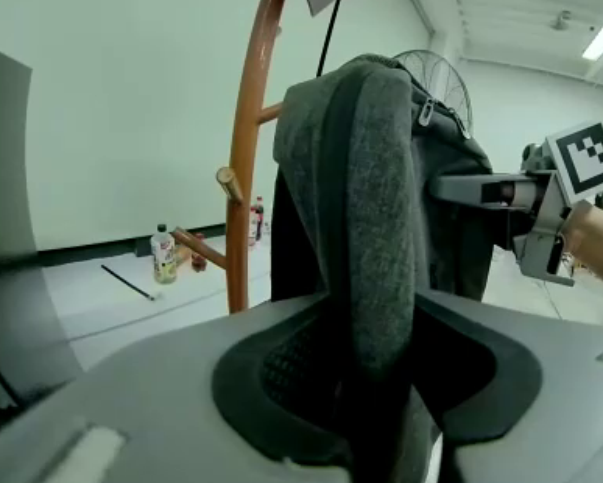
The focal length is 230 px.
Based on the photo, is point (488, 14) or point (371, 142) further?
point (488, 14)

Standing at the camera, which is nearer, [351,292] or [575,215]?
[351,292]

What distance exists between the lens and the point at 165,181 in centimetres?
94.5

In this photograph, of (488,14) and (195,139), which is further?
(488,14)

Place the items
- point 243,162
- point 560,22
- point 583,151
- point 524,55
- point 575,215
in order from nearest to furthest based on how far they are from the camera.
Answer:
point 583,151, point 575,215, point 243,162, point 560,22, point 524,55

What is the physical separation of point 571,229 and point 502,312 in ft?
0.611

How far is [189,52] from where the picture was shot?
717 mm

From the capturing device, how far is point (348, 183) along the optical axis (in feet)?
0.261

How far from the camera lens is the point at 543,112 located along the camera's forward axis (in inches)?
67.30

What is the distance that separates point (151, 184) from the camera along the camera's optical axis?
913 millimetres

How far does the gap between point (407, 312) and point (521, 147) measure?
366.6 cm

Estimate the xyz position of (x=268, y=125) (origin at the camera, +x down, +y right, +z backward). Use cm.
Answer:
(-57.3, -18.8, -111.5)

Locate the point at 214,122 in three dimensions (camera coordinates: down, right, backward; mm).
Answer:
(-489, -401, -943)

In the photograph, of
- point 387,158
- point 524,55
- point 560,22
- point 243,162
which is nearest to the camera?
point 387,158

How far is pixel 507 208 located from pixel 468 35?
368.2 centimetres

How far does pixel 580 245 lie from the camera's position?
5.17 inches

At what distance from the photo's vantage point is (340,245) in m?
0.088

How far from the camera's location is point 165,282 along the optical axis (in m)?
0.926

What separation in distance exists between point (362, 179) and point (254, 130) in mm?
247

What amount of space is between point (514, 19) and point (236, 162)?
3285 millimetres

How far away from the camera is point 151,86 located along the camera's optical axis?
713 millimetres

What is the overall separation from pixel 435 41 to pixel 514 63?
4.169 ft

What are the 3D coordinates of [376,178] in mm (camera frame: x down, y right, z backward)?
(-21, 25, -75)
